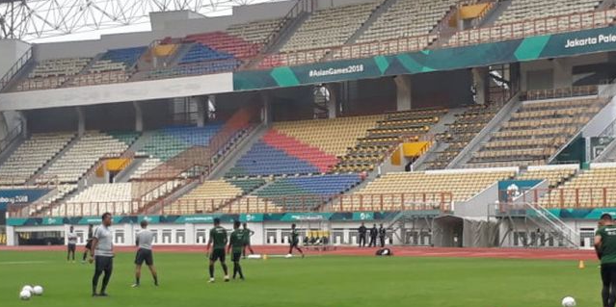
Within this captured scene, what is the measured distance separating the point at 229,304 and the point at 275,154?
49855mm

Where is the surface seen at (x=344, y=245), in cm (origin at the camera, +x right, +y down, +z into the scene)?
(196, 496, 5766)

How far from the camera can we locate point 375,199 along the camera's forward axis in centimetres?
5855

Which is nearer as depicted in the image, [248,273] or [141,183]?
[248,273]

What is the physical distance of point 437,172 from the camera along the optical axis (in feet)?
197

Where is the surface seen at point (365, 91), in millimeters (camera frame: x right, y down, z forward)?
(4022, -4292, 75121)

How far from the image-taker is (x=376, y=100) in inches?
2931

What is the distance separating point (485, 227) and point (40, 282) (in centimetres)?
2758

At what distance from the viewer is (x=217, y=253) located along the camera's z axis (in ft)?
93.9

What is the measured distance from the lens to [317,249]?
181 ft

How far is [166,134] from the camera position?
7954 centimetres

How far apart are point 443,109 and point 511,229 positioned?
18984mm

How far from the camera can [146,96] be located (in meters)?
76.6

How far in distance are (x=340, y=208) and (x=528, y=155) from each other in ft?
34.6

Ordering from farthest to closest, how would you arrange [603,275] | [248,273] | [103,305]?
[248,273]
[103,305]
[603,275]

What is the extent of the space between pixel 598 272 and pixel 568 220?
19.8 m

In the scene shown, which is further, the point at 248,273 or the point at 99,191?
the point at 99,191

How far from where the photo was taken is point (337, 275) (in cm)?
3113

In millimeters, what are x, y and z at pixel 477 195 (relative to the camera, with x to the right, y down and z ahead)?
(8392, 2101, 53481)

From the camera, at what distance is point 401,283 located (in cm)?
2710

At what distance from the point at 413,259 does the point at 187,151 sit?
118 ft

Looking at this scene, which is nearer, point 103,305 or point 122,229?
point 103,305

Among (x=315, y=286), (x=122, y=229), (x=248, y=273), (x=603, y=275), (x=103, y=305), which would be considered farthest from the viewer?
(x=122, y=229)
